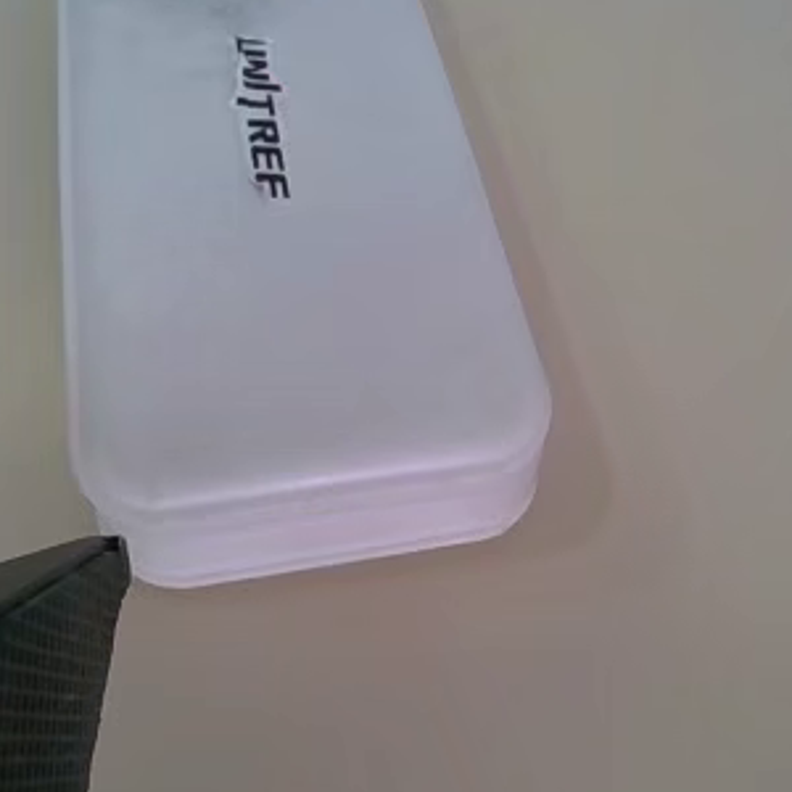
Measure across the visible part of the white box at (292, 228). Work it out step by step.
Physical span ≈ 7.5 cm
Opposite edges: (64, 244), (490, 216)
Span in the image = √((490 - 64)² + (244 - 216)²) = 427 px
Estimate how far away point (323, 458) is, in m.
0.16
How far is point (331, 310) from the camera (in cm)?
17.3
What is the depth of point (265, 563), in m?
0.17
